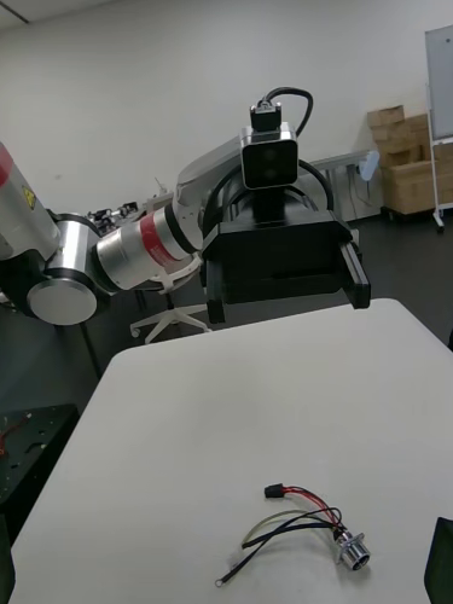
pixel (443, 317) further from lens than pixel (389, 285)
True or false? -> false
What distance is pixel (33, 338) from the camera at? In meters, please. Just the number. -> 3.84
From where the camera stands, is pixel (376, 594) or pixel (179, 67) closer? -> pixel (376, 594)
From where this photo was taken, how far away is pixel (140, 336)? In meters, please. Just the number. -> 3.44
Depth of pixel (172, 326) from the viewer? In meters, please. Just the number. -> 3.45
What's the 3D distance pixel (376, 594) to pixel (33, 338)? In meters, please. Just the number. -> 3.79
